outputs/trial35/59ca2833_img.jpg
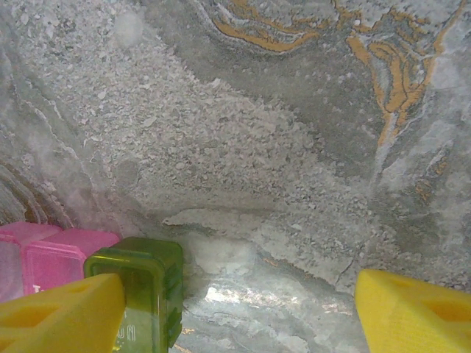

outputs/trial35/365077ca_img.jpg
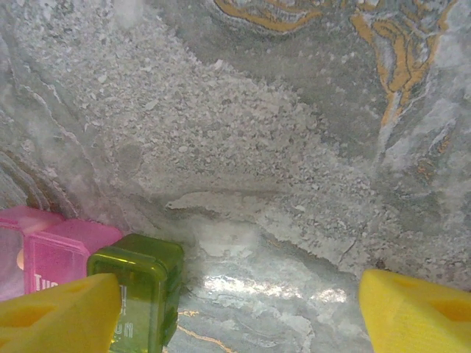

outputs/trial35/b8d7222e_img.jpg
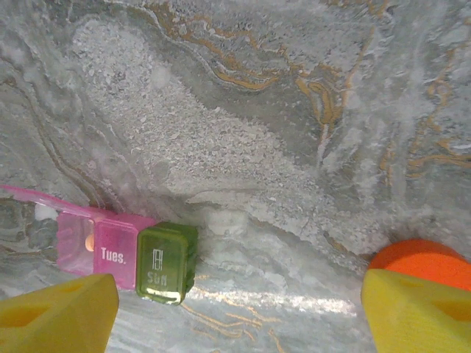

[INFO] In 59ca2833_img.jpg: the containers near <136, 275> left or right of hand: Left
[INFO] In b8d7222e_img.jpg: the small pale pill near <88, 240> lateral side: Left
